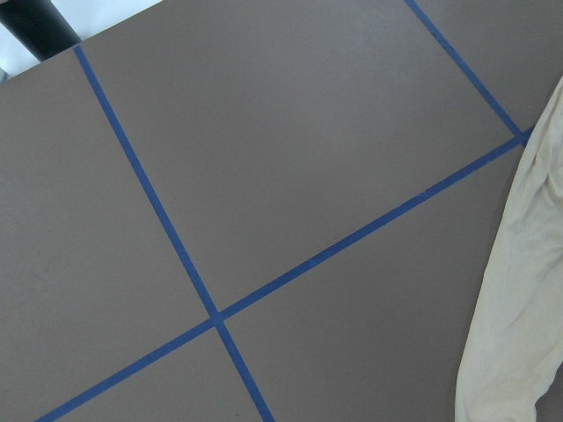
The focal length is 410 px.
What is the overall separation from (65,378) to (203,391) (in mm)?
146

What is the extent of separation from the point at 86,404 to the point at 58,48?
46.4cm

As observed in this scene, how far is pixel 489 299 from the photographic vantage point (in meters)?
0.42

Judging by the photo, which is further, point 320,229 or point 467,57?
point 467,57

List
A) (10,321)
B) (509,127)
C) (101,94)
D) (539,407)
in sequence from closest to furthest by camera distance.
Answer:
(539,407)
(10,321)
(509,127)
(101,94)

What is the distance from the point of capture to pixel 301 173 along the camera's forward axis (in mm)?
470

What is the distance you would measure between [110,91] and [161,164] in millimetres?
122

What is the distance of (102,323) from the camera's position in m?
0.44

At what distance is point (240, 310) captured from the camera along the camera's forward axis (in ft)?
1.42

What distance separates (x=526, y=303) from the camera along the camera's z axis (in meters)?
0.42

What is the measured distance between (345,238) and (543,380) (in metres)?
0.23

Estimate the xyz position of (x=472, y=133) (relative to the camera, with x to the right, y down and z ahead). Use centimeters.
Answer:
(22.1, -9.3, 47.3)

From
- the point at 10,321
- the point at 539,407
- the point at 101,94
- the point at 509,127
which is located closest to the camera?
the point at 539,407

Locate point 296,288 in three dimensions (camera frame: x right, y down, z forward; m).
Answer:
(0.016, 0.081, 0.437)

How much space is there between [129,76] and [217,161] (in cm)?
16.3

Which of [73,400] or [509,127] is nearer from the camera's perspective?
[73,400]

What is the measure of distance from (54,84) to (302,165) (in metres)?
0.33

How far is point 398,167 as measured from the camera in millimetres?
467

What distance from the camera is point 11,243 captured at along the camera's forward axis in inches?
18.25

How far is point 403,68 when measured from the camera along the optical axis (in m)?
0.50

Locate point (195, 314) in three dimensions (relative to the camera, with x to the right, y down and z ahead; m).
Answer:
(-0.092, 0.107, 0.435)

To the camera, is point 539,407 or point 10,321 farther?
point 10,321

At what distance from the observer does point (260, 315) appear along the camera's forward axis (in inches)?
17.02
